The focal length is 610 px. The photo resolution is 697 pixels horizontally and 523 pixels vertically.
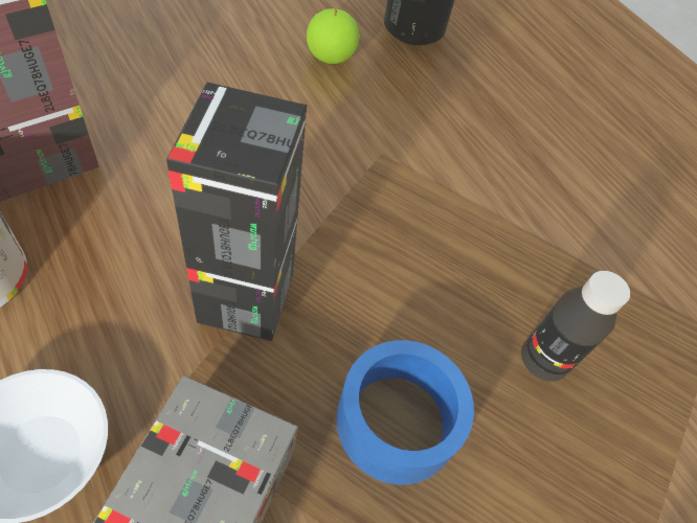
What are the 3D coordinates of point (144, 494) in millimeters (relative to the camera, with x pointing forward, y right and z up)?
(390, -131, -150)

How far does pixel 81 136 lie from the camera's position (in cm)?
56.8

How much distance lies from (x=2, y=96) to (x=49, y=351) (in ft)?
0.70

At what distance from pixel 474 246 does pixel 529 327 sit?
0.10 m

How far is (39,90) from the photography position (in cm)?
50.8

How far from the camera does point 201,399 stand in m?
0.43

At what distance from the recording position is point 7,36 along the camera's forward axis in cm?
45.9

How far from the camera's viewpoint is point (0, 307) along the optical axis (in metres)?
0.51

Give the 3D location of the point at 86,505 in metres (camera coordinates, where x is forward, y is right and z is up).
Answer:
(0.437, -0.190, -0.177)

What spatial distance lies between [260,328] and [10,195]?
0.28m

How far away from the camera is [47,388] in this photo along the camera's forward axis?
18.14 inches

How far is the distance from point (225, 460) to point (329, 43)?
48.5 centimetres

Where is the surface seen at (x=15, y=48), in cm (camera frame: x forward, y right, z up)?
(47.0, -26.1, 16.7)

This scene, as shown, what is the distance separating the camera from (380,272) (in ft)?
1.90

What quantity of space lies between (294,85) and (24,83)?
0.993 ft

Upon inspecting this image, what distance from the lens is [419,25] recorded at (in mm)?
749

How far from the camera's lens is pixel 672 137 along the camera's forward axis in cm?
73.8
